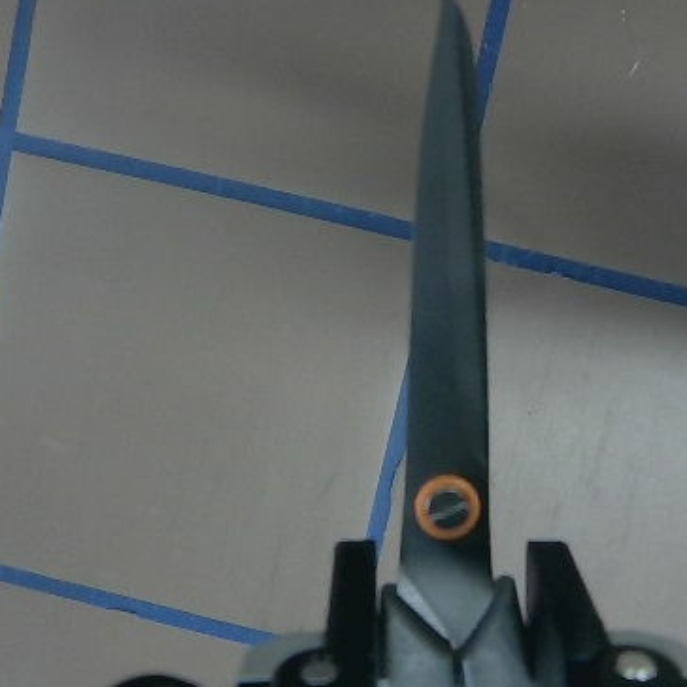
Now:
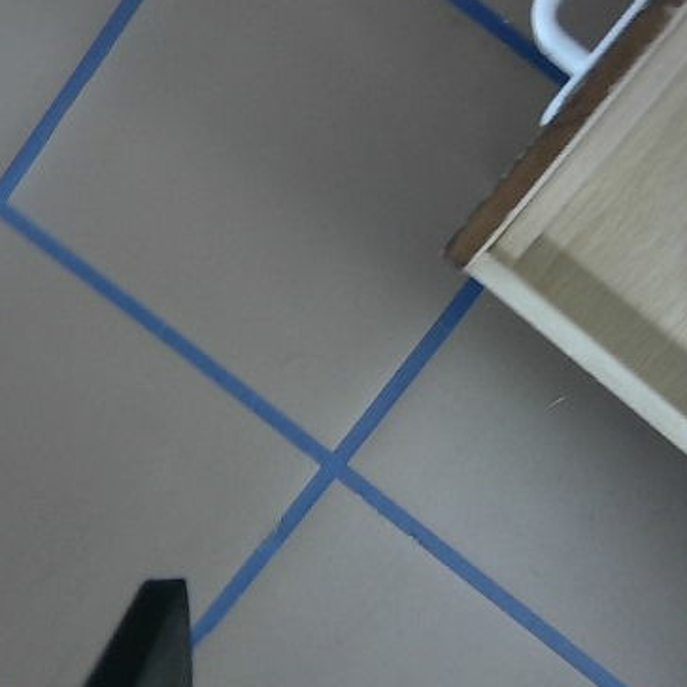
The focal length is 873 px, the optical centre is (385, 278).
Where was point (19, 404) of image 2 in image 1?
[118, 327]
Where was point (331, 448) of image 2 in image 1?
hidden
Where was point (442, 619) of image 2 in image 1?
[623, 339]
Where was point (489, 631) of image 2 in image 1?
[674, 327]
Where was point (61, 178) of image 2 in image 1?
[56, 84]
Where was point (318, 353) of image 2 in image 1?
[382, 134]
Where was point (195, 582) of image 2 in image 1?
[366, 419]
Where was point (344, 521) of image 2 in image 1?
hidden
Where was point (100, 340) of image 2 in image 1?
[167, 225]
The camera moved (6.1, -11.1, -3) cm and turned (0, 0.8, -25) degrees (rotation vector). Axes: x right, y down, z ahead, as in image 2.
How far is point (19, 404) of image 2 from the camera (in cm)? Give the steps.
Match in image 1: (118, 327)
Lens distortion: small
Corrected for the turn = (118, 327) rotated by (0, -0.8, 25) degrees = (109, 207)
Disparity in y = 207 − 404 = -197 px
Pixels from centre = 207 − 278 = -71 px
Depth = (focal length × move down − pixels from centre × move ahead) / disparity = (873 × (-11.1) − (-71) × (-3)) / (-197) = (-9690.3 − 213) / (-197) = -9903.3 / (-197) = 50.3 cm
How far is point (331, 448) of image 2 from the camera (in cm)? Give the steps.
Match in image 1: hidden, so can't triangulate
Depth ≈ 48.3 cm
